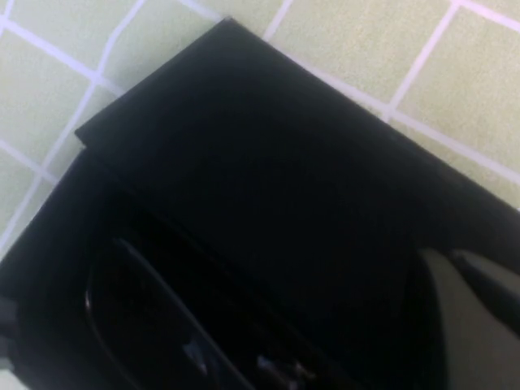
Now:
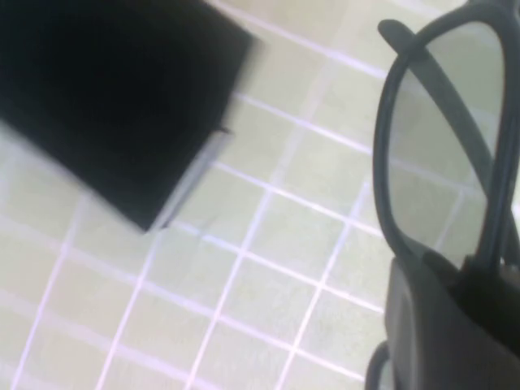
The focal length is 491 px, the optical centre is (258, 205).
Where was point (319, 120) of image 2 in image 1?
out of view
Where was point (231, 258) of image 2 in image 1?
out of view
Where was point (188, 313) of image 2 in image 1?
out of view
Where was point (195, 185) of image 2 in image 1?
out of view
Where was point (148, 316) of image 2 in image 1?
out of view
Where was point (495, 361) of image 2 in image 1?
on the gripper
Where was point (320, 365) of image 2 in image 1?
out of view
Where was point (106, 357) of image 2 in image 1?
out of view
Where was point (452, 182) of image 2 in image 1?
out of view
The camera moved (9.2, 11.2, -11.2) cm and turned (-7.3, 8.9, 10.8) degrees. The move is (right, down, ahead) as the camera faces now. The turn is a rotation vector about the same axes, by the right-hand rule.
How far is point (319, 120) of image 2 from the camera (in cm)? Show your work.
Same point in image 1: out of view, so can't triangulate
Depth ≈ 27.0 cm
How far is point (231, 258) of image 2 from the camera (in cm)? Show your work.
Same point in image 1: out of view, so can't triangulate
Depth ≈ 28.0 cm
